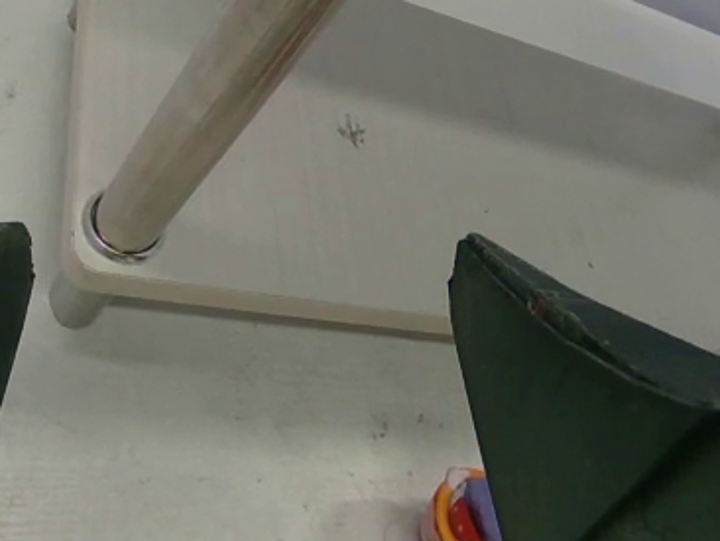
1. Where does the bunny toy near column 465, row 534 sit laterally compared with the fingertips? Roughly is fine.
Maybe 8 cm right.
